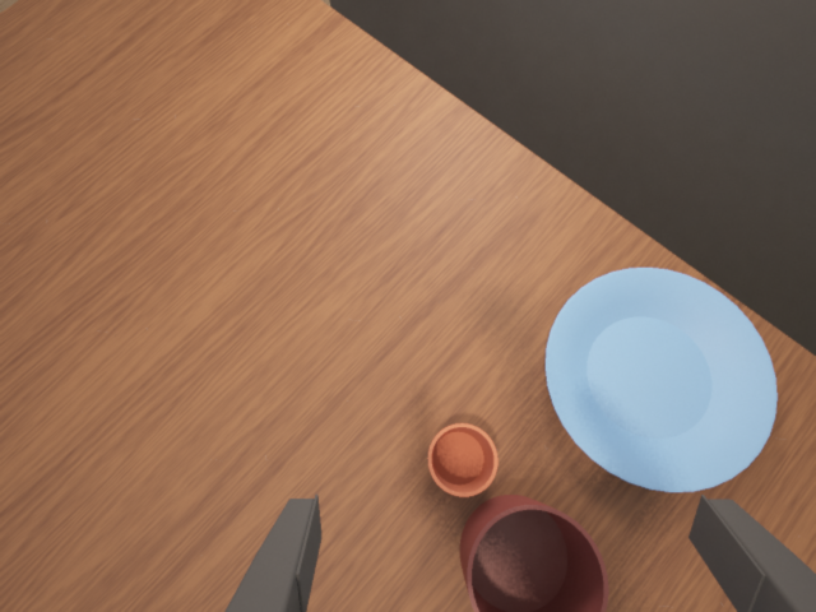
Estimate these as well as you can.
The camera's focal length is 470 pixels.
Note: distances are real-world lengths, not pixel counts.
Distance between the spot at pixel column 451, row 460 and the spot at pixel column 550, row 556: 107mm
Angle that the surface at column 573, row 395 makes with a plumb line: 62 degrees
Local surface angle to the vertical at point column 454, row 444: 90 degrees
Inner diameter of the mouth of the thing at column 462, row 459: 48mm
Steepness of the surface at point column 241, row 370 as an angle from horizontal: 0 degrees
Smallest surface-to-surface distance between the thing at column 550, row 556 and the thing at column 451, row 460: 14mm
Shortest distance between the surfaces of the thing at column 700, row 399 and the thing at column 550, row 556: 52mm
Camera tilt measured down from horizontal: 73 degrees
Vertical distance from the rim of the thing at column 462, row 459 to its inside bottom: 51mm
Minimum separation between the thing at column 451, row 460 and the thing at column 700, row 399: 64mm
